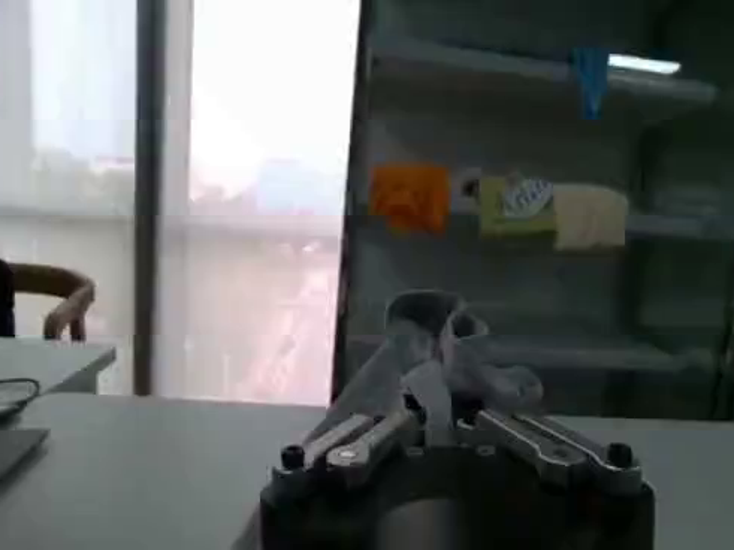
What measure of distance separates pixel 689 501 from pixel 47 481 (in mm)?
619

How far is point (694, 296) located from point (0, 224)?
219.3 cm

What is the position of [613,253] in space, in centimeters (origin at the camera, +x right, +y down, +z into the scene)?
(81.6, -7.2, 156.1)

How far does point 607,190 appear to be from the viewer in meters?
1.181

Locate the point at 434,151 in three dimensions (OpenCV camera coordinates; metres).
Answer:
(0.212, -0.383, 1.525)

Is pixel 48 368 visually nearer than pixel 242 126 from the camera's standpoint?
Yes

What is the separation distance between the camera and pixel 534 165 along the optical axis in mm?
1539

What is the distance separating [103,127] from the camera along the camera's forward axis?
5.697ft

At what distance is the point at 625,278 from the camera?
1.550m

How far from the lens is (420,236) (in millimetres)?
1541

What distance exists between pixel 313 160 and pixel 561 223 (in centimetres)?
88.8

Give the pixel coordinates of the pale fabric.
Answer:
(432, 360)

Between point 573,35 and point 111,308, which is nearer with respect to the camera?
point 573,35

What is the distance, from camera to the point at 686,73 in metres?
1.318

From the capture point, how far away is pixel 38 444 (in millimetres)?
508

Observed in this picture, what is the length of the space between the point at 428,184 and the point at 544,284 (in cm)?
65.8

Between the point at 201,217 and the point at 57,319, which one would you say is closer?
the point at 57,319

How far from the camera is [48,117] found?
1731 millimetres
